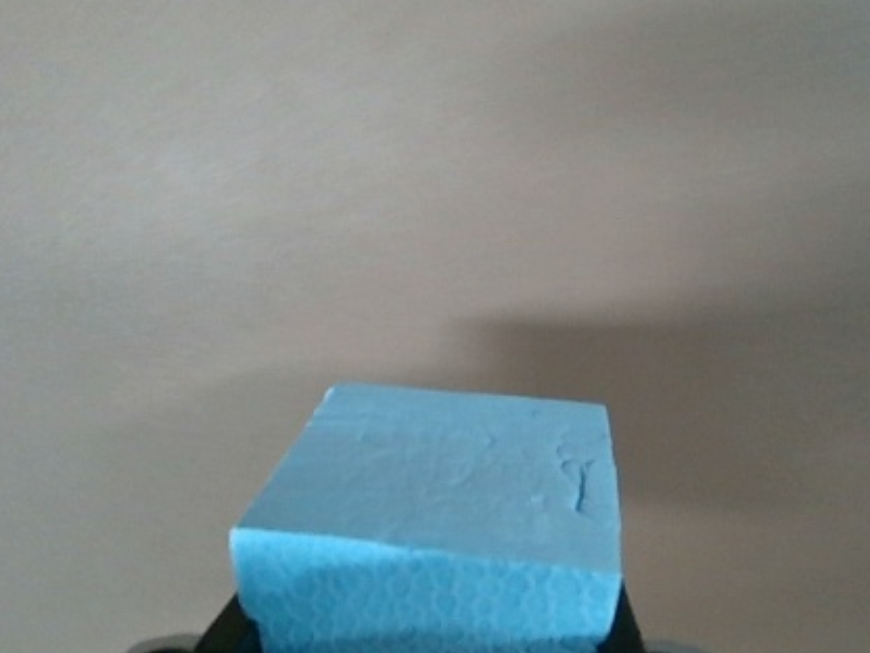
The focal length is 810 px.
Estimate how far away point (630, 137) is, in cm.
21.1
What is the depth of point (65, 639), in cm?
26.9
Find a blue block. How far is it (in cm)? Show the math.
Position in the image: (427, 551)
Edge pixels: (241, 599), (615, 599)
Apparent size = 615 - 241 = 374 px
Real size ~ 6.0 cm
Distance = focal length * real size / apparent size = 810 * 6.0 / 374 = 13.0 cm
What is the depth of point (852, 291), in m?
0.22
